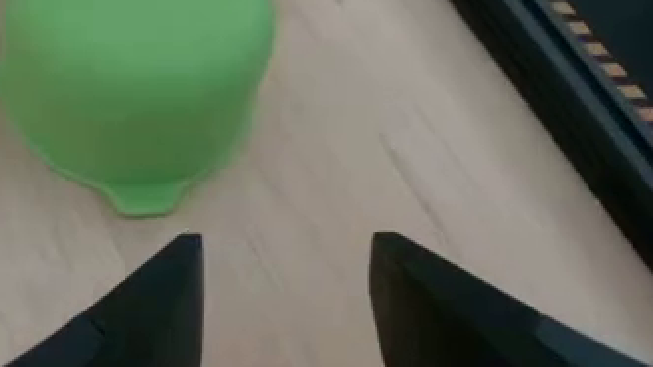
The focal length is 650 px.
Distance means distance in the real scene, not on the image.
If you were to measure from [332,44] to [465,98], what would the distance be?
49 mm

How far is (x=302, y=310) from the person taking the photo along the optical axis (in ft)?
0.583

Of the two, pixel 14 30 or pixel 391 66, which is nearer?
pixel 14 30

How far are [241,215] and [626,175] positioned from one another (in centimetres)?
12.8

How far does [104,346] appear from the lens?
6.5 centimetres

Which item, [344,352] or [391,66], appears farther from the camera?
[391,66]

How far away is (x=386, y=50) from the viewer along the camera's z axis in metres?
0.227

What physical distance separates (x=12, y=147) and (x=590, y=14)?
1.640 metres

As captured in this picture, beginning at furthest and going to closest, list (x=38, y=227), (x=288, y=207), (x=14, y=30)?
(x=288, y=207), (x=38, y=227), (x=14, y=30)

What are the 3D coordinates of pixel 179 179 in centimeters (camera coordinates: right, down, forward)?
(-4.1, -0.1, 17.7)

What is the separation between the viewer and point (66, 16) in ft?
0.455

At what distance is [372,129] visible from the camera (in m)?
0.211

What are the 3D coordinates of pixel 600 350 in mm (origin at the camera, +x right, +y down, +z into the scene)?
(27, 17, 72)

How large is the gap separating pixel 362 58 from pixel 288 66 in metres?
0.027

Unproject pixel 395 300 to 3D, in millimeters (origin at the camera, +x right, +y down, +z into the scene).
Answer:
(10, 17, 98)

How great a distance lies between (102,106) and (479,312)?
4.00 inches

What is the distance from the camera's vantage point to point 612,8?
164.0 cm

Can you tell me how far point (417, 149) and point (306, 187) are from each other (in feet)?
0.137

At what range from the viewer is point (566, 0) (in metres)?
1.596

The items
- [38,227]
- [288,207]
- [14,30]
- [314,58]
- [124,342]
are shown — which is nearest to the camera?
[124,342]

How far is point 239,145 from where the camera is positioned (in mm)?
191

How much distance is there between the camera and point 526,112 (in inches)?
9.31

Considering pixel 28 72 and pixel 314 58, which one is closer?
pixel 28 72
